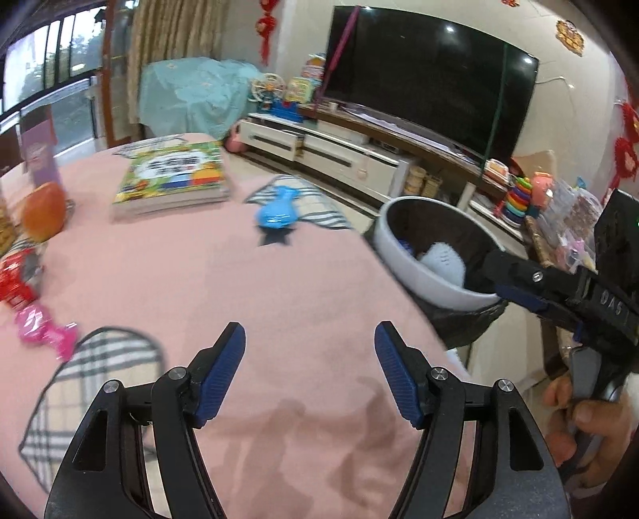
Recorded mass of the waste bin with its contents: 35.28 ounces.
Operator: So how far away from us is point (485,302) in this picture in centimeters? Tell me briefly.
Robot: Approximately 20.6 cm.
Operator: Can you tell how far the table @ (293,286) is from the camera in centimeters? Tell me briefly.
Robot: That's 22.2 cm.
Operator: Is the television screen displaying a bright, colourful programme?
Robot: No, the television screen is dark.
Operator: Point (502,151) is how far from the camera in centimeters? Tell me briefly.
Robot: Depth: 82.6 cm.
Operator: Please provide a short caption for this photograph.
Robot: Robotic gripper facing a living-room table
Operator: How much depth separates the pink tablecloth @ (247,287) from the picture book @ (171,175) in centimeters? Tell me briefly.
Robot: Something like 8.4 cm.
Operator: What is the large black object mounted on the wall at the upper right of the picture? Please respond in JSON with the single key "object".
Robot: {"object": "television"}
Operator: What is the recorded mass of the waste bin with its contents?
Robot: 35.28 ounces
